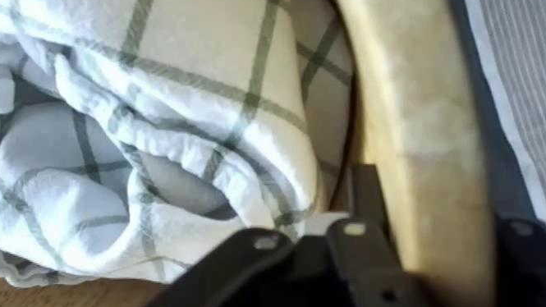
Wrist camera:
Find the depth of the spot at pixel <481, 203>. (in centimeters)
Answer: 11.5 cm
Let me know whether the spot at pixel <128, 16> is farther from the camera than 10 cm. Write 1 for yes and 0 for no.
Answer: 1
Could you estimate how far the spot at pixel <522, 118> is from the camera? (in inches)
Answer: 18.8 in
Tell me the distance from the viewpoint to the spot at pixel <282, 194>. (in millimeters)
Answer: 171 mm
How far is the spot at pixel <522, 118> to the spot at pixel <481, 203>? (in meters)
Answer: 0.398 m
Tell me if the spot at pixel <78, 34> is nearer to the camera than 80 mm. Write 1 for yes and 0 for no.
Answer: 0
